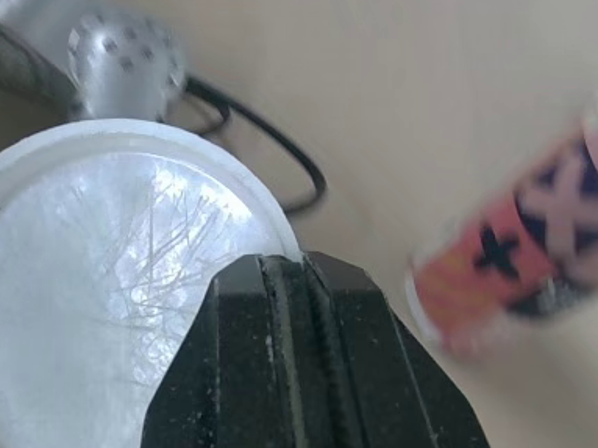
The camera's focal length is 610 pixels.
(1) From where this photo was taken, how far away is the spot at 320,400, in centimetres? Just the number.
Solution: 6
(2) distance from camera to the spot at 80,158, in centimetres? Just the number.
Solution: 11
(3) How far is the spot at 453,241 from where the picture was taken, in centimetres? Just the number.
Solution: 32
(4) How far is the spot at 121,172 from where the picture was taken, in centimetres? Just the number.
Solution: 11
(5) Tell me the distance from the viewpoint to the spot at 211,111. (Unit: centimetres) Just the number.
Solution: 35
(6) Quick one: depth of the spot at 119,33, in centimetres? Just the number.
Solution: 26
